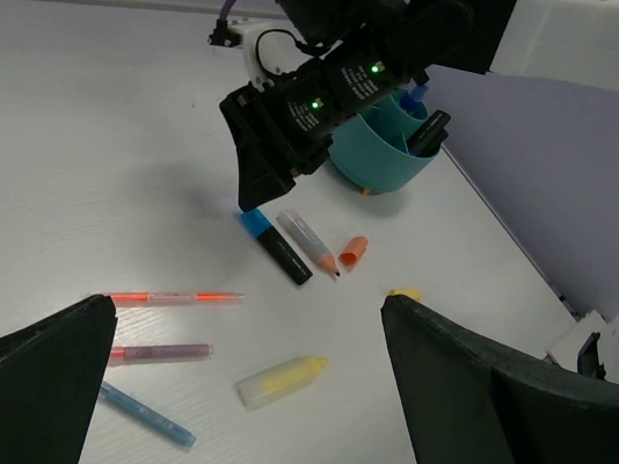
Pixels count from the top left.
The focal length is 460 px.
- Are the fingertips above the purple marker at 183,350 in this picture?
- Yep.
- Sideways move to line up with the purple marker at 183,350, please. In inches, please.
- 2.6 in left.
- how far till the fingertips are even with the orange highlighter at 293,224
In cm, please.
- 29.1 cm.
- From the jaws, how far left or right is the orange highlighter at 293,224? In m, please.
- 0.041 m right.
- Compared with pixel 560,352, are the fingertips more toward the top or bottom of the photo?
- Top.
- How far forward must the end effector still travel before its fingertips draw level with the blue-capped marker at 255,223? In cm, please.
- 26.6 cm.
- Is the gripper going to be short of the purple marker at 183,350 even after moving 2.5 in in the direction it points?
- Yep.
